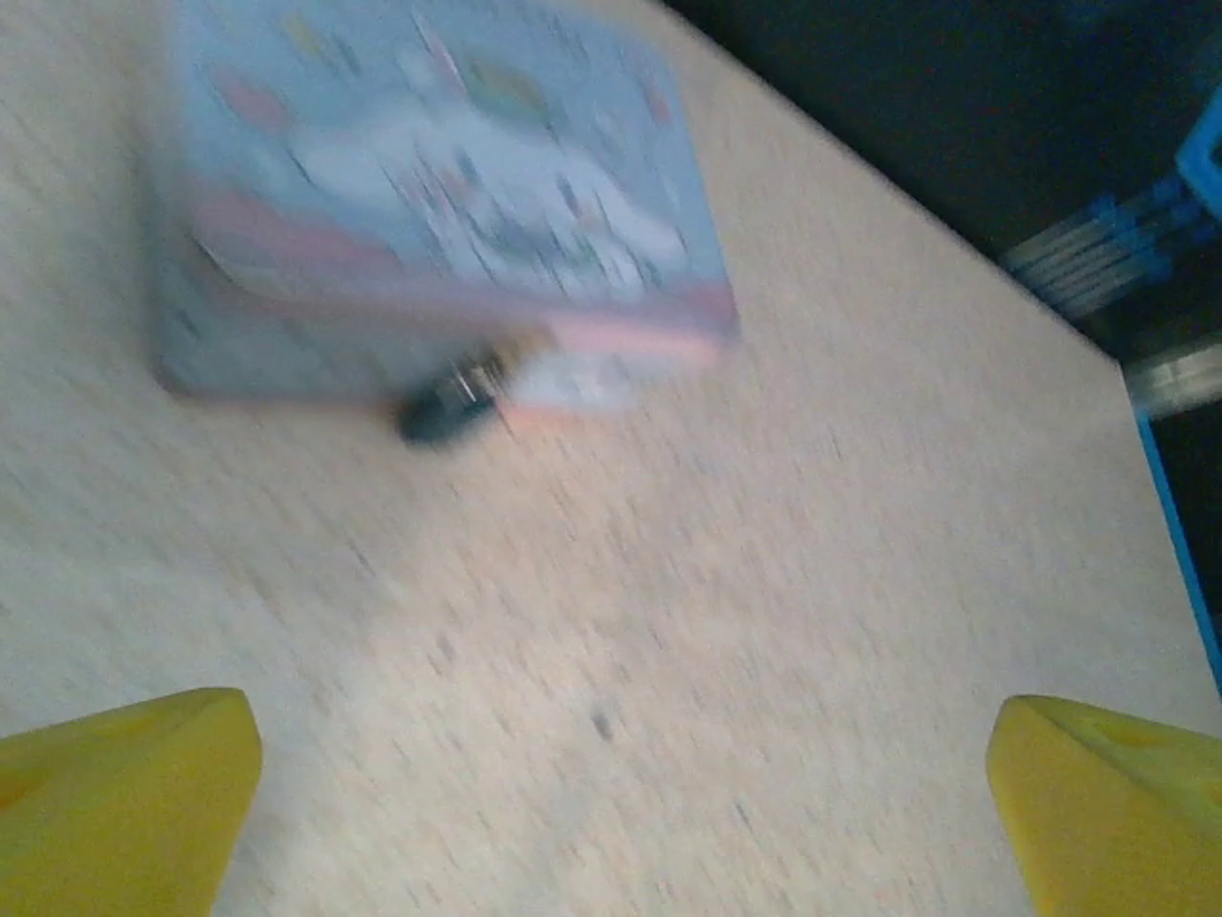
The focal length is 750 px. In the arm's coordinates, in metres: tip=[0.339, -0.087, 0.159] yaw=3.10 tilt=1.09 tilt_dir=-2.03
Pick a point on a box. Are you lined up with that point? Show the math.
Box: at (421, 174)
Where the gripper would land if lowered vertically: (285, 782)
Gap right in the image ≈ -0.017 m, after correcting for the viewing angle (in raw pixels, the point is right of the landing spot)
Gap up in the image ≈ 0.143 m
Image right, in the arm's axes = (cos(yaw), sin(yaw)) = (cos(3.10), sin(3.10)) = (-0.999, 0.042)
Image up, in the arm's axes = (-sin(yaw), cos(yaw)) = (-0.042, -0.999)
Move = gap right × image right + gap up × image up = -0.017 × (-0.999, 0.042) + 0.143 × (-0.042, -0.999) = (0.011, -0.144) m
Goal = tip + move = (0.339, -0.087) + (0.011, -0.144) = (0.350, -0.231) m
Distance to move = √(0.011² + (-0.144)²) = 0.144 m
Lined up (within 0.02 m)? 0.144 ≥ 0.02, so no
